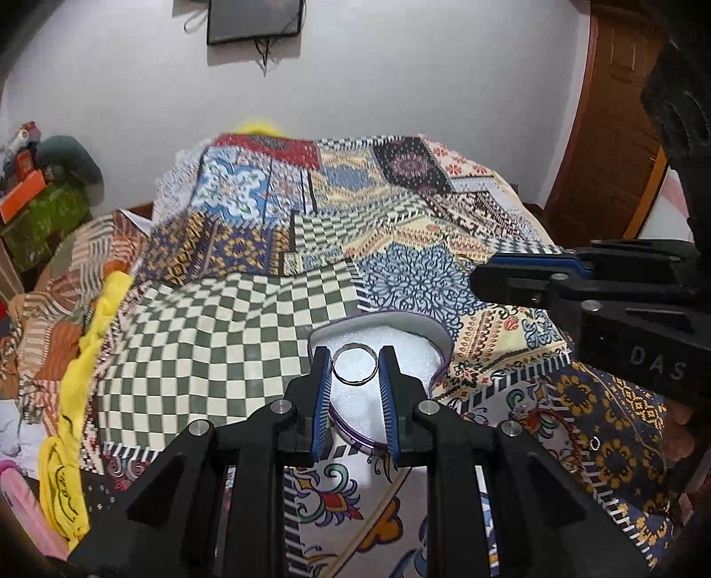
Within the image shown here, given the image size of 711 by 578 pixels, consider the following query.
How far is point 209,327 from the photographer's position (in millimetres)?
210

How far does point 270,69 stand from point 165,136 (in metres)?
0.58

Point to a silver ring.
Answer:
(356, 366)

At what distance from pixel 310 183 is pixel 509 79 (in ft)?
5.04

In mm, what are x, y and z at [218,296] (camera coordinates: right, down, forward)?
(-131, 10, 238)

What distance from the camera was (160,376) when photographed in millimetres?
166

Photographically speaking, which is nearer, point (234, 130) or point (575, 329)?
point (575, 329)

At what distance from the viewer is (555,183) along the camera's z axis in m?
1.58

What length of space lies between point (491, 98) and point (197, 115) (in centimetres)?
155.7

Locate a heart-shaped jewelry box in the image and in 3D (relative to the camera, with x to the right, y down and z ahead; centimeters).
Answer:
(438, 340), at (5.9, 3.9, 18.8)

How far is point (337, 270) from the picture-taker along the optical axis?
28.6 cm

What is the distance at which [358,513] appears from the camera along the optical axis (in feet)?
0.41

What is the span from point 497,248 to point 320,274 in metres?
0.22

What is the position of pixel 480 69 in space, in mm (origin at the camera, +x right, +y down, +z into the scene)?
(675, -1185, 1023)

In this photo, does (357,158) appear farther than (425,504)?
Yes

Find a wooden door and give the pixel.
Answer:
(622, 111)

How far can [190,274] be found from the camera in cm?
28.5

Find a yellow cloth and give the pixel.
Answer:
(80, 400)

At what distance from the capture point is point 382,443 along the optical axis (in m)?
0.14

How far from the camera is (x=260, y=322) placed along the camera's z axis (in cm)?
22.0
